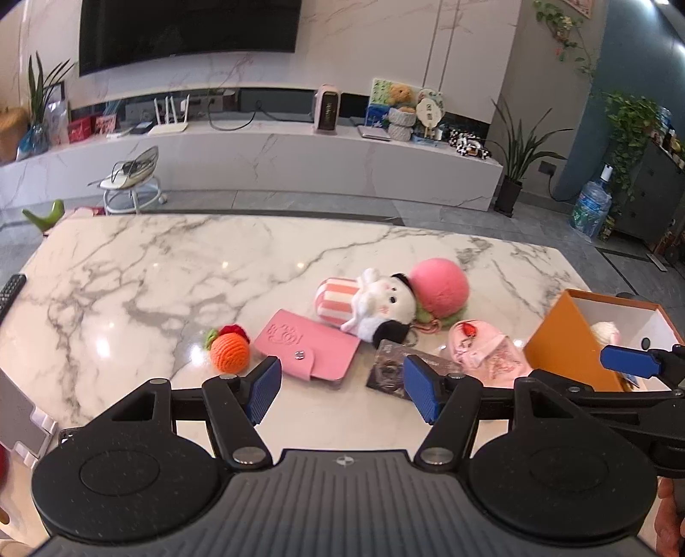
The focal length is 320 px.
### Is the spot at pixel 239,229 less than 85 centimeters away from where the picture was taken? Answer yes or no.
yes

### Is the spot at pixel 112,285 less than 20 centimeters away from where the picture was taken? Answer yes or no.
no

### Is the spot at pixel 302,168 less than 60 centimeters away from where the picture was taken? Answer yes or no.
no

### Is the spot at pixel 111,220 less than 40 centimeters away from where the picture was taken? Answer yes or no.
no

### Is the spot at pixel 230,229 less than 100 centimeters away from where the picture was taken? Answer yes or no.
yes

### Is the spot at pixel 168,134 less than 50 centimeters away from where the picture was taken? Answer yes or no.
no

